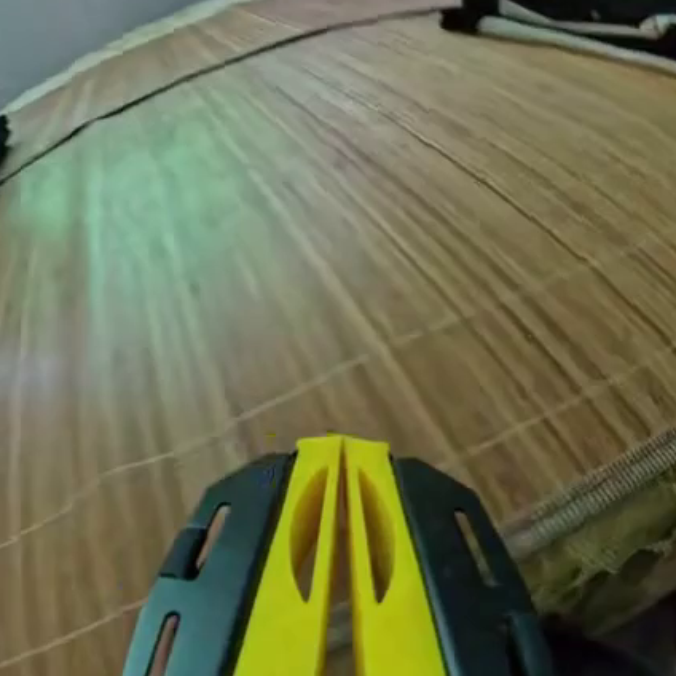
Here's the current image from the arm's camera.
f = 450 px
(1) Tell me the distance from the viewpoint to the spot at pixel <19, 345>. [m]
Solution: I'd estimate 0.352 meters.
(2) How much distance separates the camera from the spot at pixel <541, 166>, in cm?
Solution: The depth is 35.7 centimeters.
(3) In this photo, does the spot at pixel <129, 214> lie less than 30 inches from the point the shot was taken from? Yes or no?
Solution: Yes
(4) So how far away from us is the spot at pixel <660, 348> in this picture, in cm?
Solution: The depth is 22.1 centimeters.
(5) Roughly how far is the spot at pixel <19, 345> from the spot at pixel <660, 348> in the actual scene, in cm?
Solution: The distance is about 48.7 centimeters.
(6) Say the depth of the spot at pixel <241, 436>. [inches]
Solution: Close to 9.4 inches.
